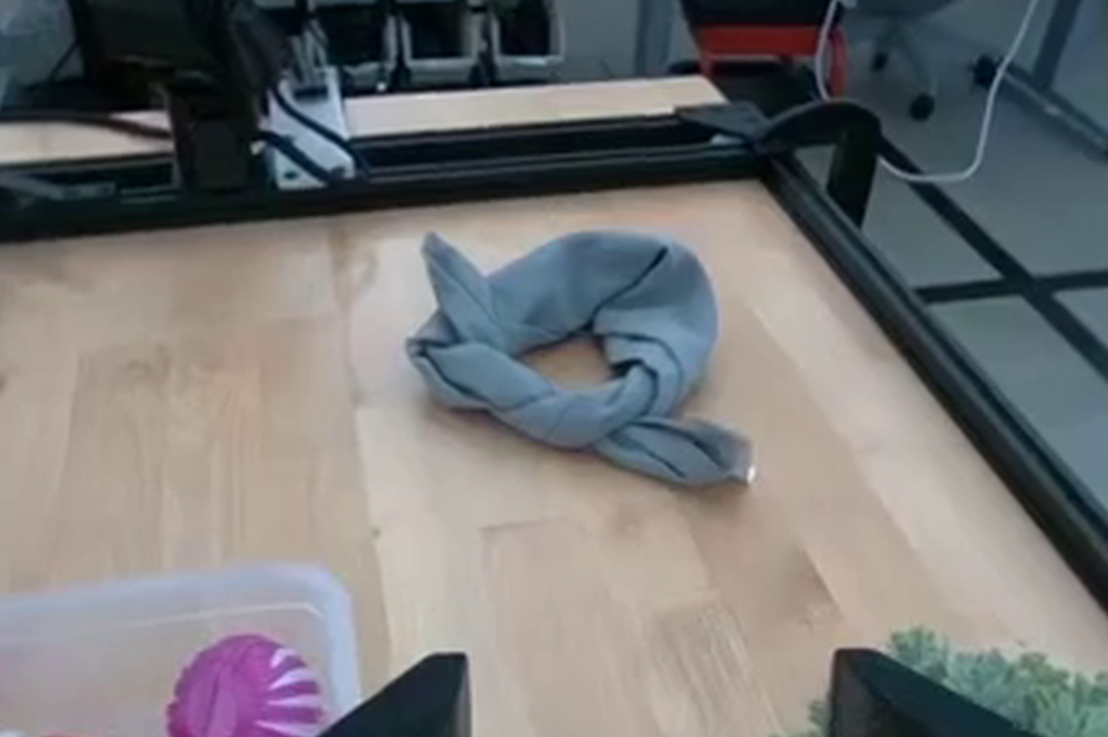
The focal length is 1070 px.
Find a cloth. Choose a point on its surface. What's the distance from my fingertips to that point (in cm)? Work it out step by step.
Where the fingertips would meet: pixel (651, 695), depth: about 10.9 cm
Cloth: pixel (611, 283), depth: about 57.3 cm
Ahead = object depth - fingertip depth = 57.3 - 10.9 = 46.4 cm
Right of the fingertips: about 2.4 cm
Down from the fingertips: about -14.3 cm
Distance = sqrt(ahead^2 + right^2 + down^2) = sqrt(46.4^2 + 2.4^2 + (-14.3)^2) = 48.6 cm
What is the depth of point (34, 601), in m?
0.38
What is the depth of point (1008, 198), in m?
2.59
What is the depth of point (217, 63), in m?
0.60
